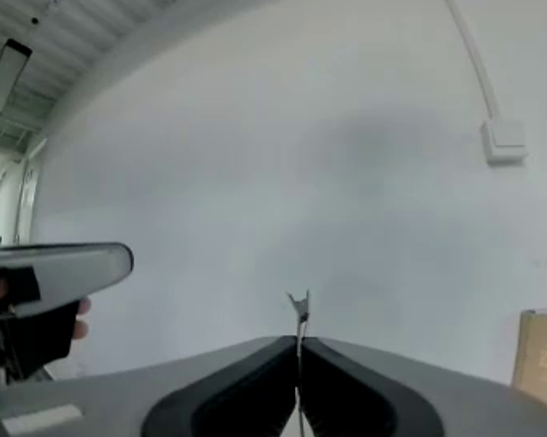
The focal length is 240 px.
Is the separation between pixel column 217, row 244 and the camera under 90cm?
yes

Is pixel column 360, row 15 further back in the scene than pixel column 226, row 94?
no

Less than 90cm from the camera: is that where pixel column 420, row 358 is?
yes

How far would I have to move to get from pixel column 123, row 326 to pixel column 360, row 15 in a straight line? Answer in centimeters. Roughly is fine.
136cm

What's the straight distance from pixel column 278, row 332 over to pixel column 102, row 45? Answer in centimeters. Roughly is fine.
215cm

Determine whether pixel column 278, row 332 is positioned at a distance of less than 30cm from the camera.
no

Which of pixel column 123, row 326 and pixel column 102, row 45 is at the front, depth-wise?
pixel column 123, row 326

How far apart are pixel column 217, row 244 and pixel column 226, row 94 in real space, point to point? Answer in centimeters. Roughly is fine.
47cm

